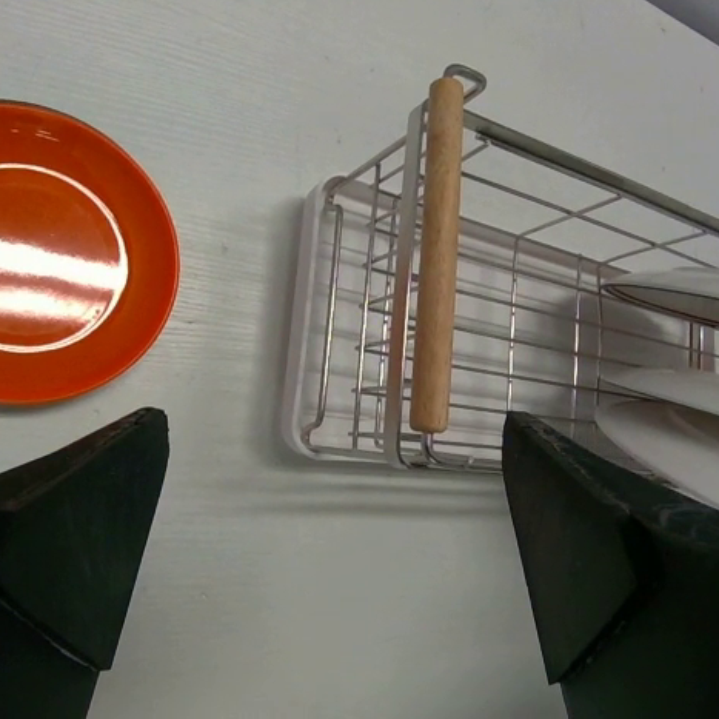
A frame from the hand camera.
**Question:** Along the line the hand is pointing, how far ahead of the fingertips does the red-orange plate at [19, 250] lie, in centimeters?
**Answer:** 16.1

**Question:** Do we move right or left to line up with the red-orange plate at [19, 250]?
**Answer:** left

